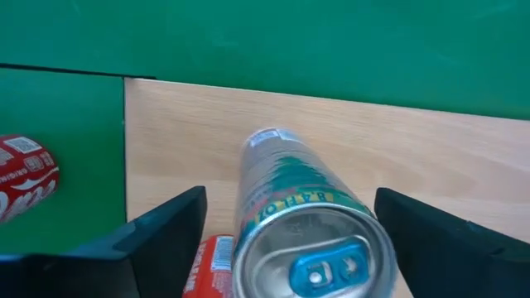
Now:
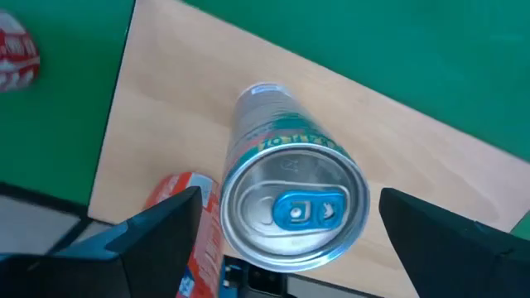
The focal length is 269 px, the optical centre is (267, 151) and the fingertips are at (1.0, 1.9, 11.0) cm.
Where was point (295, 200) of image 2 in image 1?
[310, 265]
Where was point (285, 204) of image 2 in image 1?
[302, 272]
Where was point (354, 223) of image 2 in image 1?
[385, 273]
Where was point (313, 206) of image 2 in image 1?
[332, 266]
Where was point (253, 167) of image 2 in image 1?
[256, 242]
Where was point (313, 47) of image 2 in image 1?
[301, 80]
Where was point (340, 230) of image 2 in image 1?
[372, 282]
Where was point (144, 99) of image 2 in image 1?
[155, 179]
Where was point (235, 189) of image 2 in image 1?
[244, 267]
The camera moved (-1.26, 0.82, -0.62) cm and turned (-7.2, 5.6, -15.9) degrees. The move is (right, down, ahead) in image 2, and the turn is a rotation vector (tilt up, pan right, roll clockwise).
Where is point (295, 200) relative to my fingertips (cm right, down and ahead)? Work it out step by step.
Match in image 1: (310, 265)
Lens distortion: small
Corrected for the turn = (310, 265) rotated by (7.2, -5.6, 15.9) degrees = (256, 230)
Disparity in x = 256 - 295 = -39 px
Pixels from centre = 256 - 267 = -11 px
Depth = (focal length · move right - pixels from centre · move ahead) / disparity = (269 · (-1.26) - (-11) · (-0.62)) / (-39) = (-338.94 - 6.82) / (-39) = -345.76 / (-39) = 8.9 cm
Right of the camera = (x - centre x) · depth / focal length = (295 - 267) · 8.9 / 269 = 0.9 cm
Down from the camera = (y - centre y) · depth / focal length = (200 - 151) · 8.9 / 269 = 1.6 cm
From the fingertips = (right, down, depth) - fingertips = (0.9, 1.6, 8.9) - (1.0, 1.9, 11.0) = (-0.1, -0.3, -2.1) cm
Would the fingertips close on that exact spot? yes
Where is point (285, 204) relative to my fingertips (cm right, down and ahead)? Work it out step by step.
Match in image 1: (302, 272)
Lens distortion: small
Corrected for the turn = (302, 272) rotated by (7.2, -5.6, 15.9) degrees = (247, 235)
Disparity in x = 247 - 285 = -38 px
Pixels from centre = 247 - 267 = -20 px
Depth = (focal length · move right - pixels from centre · move ahead) / disparity = (269 · (-1.26) - (-20) · (-0.62)) / (-38) = (-338.94 - 12.4) / (-38) = -351.34 / (-38) = 9.2 cm
Right of the camera = (x - centre x) · depth / focal length = (285 - 267) · 9.2 / 269 = 0.6 cm
Down from the camera = (y - centre y) · depth / focal length = (204 - 151) · 9.2 / 269 = 1.8 cm
From the fingertips = (right, down, depth) - fingertips = (0.6, 1.8, 9.2) - (1.0, 1.9, 11.0) = (-0.4, -0.1, -1.8) cm
Would the fingertips close on that exact spot? yes
